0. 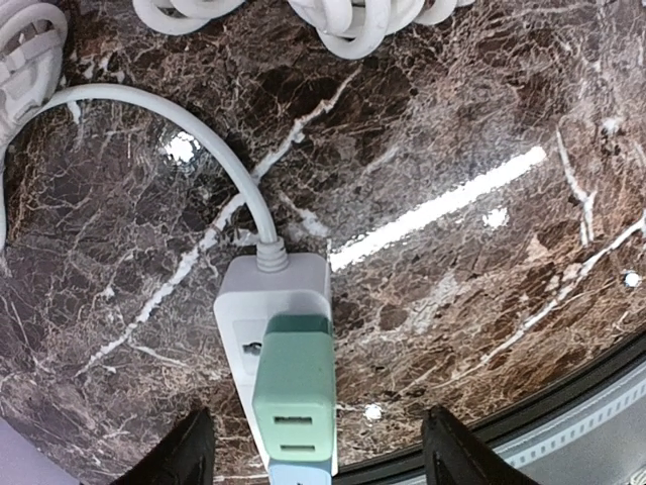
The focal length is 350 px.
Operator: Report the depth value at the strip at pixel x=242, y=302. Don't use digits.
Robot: five inches
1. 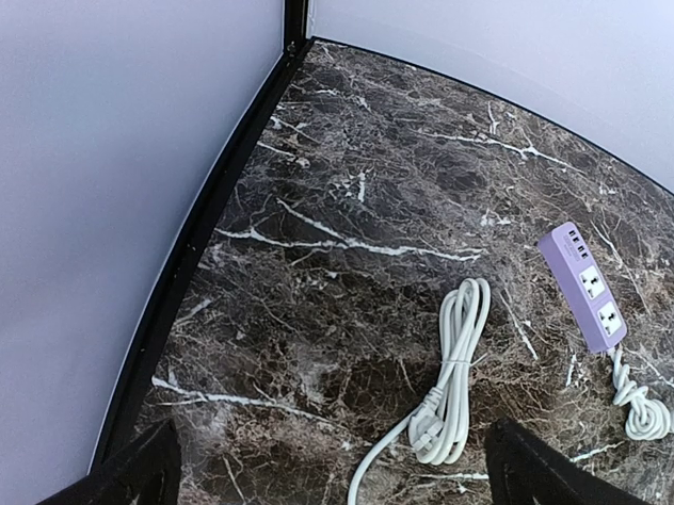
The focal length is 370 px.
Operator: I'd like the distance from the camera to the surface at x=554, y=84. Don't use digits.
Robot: eighteen inches
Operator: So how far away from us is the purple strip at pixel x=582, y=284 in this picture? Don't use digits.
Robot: fourteen inches
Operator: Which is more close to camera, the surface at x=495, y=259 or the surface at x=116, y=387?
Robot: the surface at x=116, y=387
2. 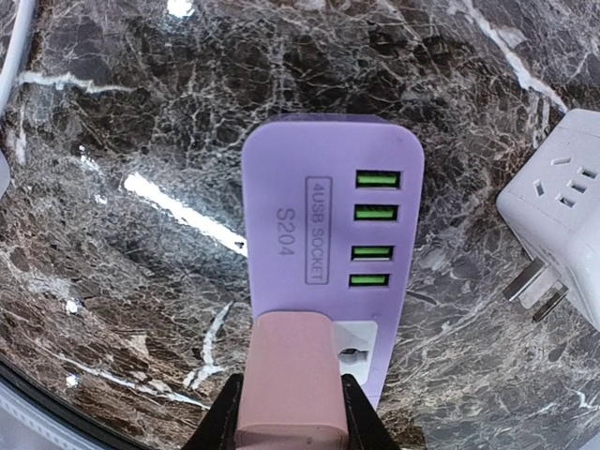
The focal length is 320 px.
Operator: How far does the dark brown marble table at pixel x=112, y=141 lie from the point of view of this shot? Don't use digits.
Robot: four inches
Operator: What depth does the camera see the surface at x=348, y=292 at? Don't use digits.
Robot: four inches
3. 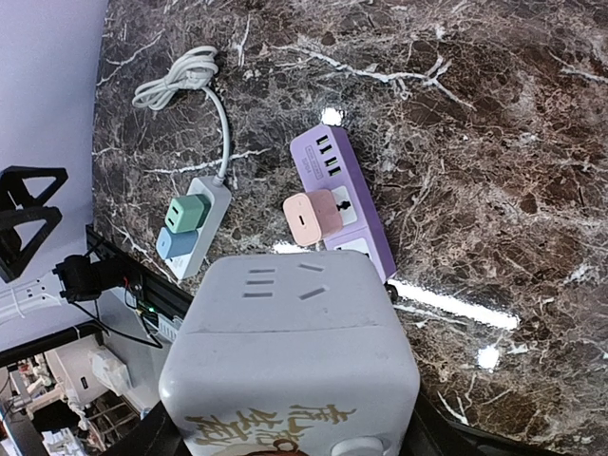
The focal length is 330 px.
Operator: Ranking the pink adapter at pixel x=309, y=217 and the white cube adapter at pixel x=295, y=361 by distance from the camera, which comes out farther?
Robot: the pink adapter
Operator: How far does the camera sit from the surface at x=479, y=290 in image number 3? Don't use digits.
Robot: ten inches
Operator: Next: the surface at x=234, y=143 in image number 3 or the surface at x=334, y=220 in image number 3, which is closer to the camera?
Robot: the surface at x=334, y=220 in image number 3
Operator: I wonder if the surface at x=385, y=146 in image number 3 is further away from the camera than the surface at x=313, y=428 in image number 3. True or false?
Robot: true
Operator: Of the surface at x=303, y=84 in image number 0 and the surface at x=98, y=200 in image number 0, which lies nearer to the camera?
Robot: the surface at x=303, y=84 in image number 0
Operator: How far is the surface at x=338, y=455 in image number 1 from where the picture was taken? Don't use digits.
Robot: eleven inches
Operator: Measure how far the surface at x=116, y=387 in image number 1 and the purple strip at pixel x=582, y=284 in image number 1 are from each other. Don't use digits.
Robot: twenty-one inches
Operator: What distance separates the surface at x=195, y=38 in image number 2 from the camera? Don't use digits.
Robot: four inches
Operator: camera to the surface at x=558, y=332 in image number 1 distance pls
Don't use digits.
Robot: fourteen inches
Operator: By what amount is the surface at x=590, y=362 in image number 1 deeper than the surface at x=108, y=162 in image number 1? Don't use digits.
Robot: five inches
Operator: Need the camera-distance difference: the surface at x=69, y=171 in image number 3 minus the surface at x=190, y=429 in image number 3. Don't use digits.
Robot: twenty-three inches
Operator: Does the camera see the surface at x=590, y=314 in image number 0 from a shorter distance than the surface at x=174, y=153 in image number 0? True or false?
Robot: false
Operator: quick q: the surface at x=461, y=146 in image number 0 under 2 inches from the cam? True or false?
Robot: false
